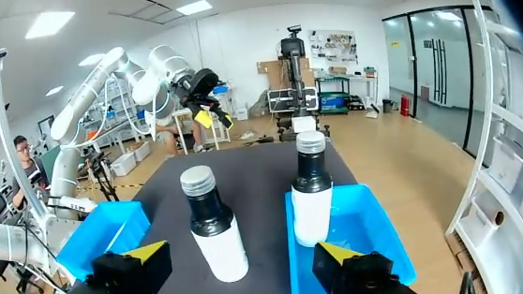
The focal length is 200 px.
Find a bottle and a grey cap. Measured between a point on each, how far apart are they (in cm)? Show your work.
Bottle: at (215, 227), depth ≈ 23.8 cm
Grey cap: at (198, 181), depth ≈ 21.3 cm
Gap in the image plane ≈ 6.1 cm
Depth gap = 23.8 - 21.3 = 2.5 cm
Straight-line distance = √(gap in the image plane² + depth gap²) = √(6.1² + 2.5²) = 6.6 cm
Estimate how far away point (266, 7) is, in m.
3.069
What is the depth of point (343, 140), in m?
2.441
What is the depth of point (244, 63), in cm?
376.6
